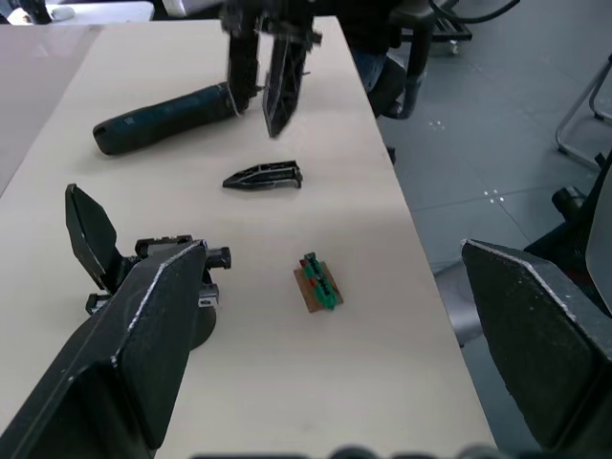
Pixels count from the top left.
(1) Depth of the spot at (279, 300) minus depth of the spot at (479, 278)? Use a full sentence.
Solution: The camera's distance to the spot at (279, 300) is greater than its distance to the spot at (479, 278) by 19.4 cm.
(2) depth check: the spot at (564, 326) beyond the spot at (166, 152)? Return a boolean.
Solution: False
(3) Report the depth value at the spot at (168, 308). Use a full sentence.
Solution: Seen from the camera, the spot at (168, 308) lies at a depth of 7.4 cm.
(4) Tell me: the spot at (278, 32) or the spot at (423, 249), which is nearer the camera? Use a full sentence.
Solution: Of the spot at (278, 32) and the spot at (423, 249), the lower depth value goes to the spot at (278, 32).
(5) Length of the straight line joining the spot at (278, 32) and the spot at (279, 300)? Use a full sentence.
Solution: The Euclidean distance from the spot at (278, 32) to the spot at (279, 300) measures 19.2 cm.
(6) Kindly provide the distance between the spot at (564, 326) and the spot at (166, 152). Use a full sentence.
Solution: From the spot at (564, 326) to the spot at (166, 152) it is 39.7 cm.
